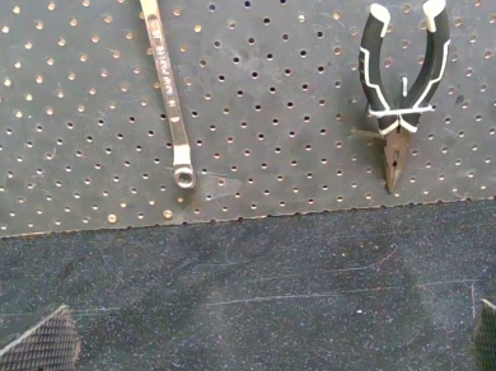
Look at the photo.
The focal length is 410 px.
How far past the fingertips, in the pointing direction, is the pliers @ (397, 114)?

23.5 centimeters

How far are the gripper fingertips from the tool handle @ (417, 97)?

26.0 centimeters

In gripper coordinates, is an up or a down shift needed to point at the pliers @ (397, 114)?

Down

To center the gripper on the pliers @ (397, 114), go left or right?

Right

